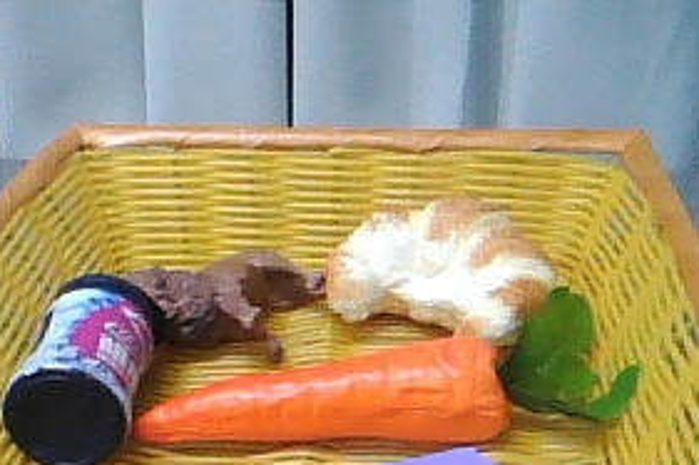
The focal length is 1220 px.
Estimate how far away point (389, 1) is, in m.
0.689
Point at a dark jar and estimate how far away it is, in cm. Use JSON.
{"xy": [73, 391], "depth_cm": 44.2}
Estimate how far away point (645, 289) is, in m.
0.475
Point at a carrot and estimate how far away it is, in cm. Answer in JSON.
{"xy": [439, 391], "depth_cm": 45.7}
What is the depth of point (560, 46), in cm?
67.7
